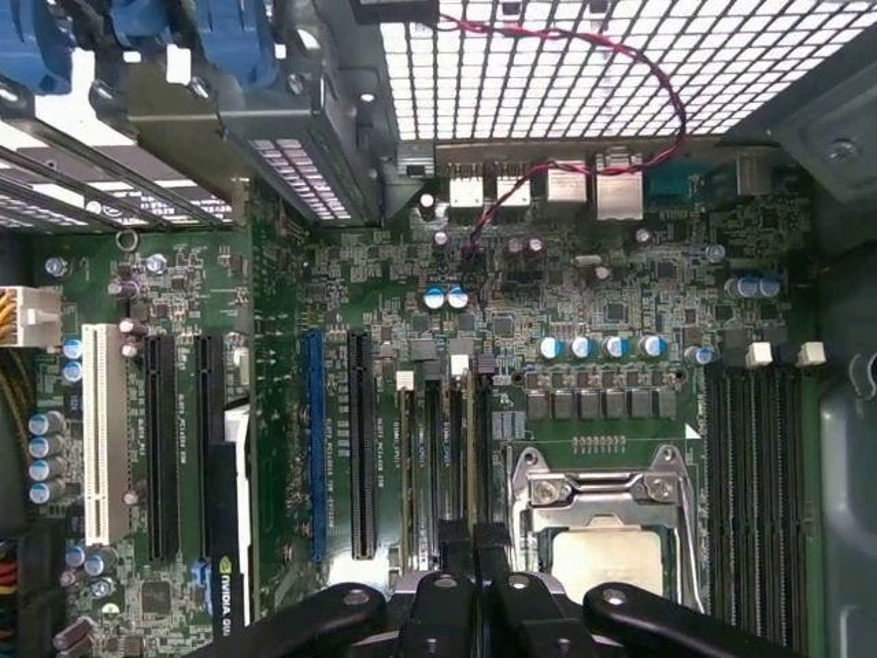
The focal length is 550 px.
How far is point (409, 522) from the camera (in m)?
0.215
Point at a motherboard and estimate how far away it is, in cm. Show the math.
Location: (580, 380)
Edges: (38, 411), (815, 408)
Size in pixels = √((815 - 38)² + (411 - 408)²) = 777 px
Physical size ≈ 31.9 cm
Depth = focal length × physical size / size in pixels = 550 × 31.9 / 777 = 22.6 cm
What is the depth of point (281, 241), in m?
0.175
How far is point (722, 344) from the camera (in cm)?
21.8
